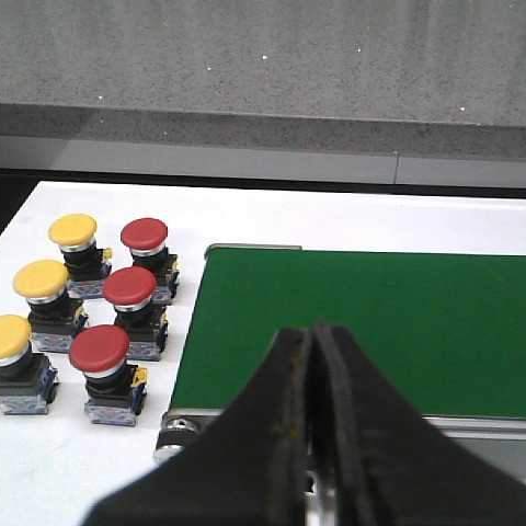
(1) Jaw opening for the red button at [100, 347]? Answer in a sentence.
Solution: A grasp on the red button at [100, 347] requires a jaw opening of about 1.4in.
